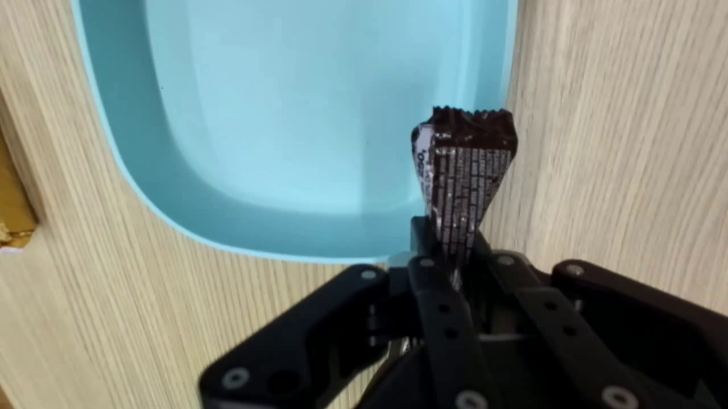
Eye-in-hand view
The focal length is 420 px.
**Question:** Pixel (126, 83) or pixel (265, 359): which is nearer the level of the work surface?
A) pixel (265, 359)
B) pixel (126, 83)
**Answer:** B)

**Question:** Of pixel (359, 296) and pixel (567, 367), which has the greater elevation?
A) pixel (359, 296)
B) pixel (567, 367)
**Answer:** B)

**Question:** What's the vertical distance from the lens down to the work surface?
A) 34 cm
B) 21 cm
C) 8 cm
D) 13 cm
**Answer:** B)

